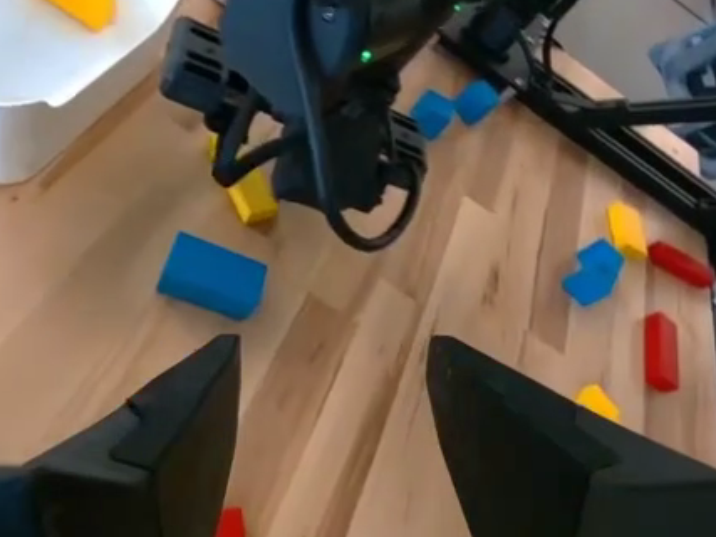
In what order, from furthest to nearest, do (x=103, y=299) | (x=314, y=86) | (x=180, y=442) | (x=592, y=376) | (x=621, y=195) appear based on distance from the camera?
1. (x=621, y=195)
2. (x=592, y=376)
3. (x=103, y=299)
4. (x=314, y=86)
5. (x=180, y=442)

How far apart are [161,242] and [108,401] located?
111mm

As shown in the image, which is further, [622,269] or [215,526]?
[622,269]

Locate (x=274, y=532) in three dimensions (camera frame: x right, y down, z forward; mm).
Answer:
(-48, 150, 304)

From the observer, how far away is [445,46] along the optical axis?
2.094ft

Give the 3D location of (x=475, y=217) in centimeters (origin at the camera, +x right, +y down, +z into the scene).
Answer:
(10.7, -4.8, 52.4)

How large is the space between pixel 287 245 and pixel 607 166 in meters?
0.470

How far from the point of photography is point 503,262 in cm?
51.3

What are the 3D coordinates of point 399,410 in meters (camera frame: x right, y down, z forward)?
(0.028, 0.098, 0.383)

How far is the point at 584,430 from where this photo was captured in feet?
0.239

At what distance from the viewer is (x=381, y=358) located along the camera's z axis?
0.395 metres

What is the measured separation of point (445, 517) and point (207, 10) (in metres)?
0.458

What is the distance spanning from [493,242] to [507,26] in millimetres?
265

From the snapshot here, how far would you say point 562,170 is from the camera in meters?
0.640

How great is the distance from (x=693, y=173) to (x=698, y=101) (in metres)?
0.170

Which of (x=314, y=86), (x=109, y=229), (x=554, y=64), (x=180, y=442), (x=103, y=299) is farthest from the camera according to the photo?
(x=554, y=64)

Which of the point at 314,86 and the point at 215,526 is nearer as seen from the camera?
the point at 215,526

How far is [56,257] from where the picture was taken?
310mm

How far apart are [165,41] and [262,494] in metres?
0.324

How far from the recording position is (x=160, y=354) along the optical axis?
31.7cm

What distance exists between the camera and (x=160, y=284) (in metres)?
0.324

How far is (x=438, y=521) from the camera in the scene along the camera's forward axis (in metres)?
0.359
